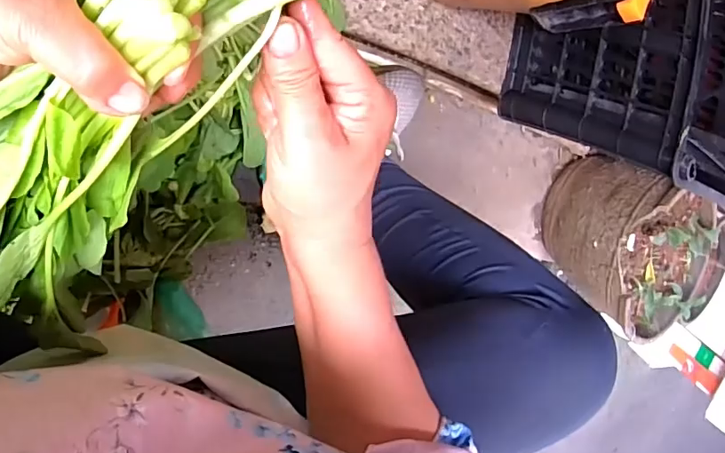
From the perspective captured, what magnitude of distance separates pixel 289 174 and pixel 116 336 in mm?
186

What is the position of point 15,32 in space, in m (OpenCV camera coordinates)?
(-0.110, -0.069, 0.148)

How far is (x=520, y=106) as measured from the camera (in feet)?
2.229

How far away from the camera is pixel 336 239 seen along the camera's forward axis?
0.255 m

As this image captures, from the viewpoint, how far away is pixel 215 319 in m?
0.828

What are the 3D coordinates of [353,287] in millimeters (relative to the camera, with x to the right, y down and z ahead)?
(-4, 30, 275)

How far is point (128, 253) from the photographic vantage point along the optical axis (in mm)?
471

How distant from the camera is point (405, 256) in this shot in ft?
1.743

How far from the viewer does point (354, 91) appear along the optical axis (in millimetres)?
239

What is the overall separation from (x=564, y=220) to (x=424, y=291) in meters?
0.535

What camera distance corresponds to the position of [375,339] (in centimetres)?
29.8

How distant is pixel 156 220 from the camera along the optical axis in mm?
512

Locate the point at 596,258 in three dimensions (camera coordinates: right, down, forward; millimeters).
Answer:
(395, 42, 855)

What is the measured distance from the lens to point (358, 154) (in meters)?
0.242
